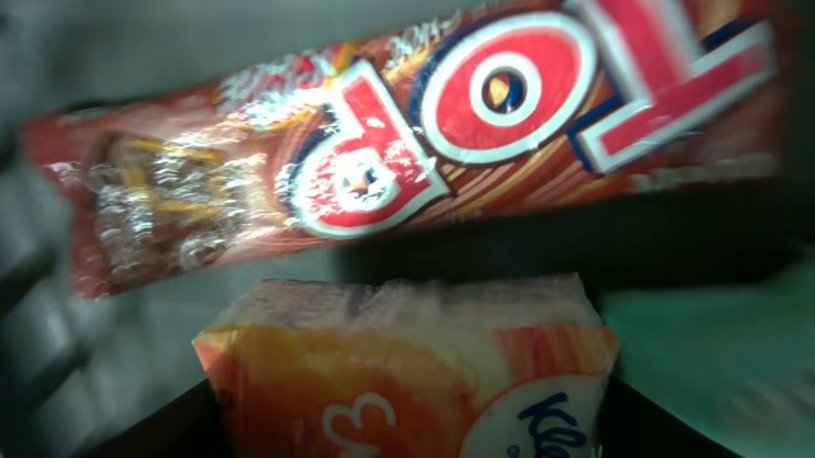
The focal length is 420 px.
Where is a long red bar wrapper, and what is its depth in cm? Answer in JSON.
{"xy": [527, 107], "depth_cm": 7.5}
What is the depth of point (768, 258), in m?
0.090
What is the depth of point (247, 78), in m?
0.087
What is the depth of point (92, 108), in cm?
10.9
